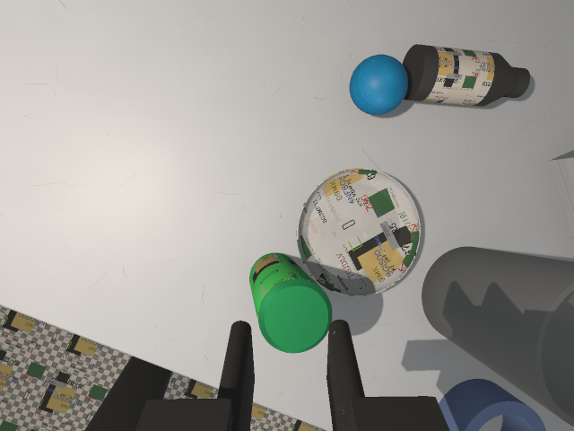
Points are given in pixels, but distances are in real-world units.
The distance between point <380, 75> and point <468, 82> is 3.6in.
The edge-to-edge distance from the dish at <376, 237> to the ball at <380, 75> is 2.1in.
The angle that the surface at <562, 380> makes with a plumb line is 2 degrees.
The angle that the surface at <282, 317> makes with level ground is 0 degrees.
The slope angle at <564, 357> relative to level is 89 degrees.
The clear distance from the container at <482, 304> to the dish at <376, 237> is 1.3in.
